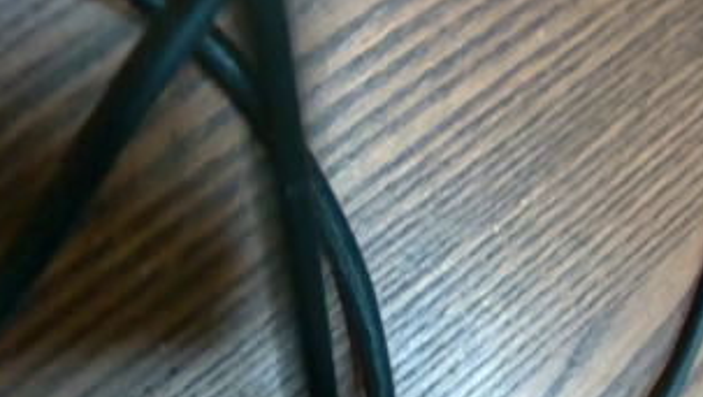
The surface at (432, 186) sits 12.6 centimetres from the camera.
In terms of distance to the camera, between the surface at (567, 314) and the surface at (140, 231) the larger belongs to the surface at (567, 314).
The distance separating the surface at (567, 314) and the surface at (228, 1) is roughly 8.1 centimetres.
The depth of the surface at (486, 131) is 12.7 centimetres.
